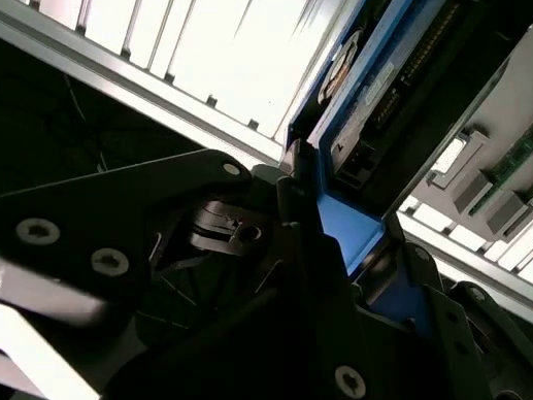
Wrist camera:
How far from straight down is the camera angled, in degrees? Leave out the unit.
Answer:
28
